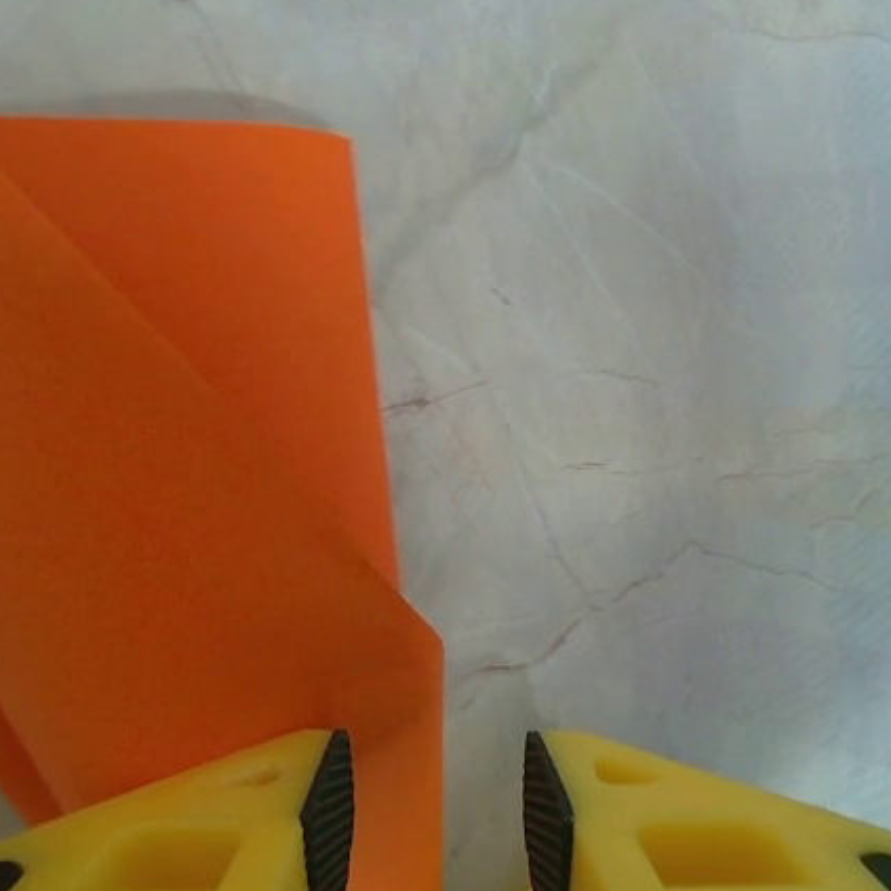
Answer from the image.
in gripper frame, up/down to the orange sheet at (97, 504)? Up by 3.1 centimetres
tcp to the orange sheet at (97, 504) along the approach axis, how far 0.6 centimetres
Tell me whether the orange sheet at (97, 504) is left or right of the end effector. Left
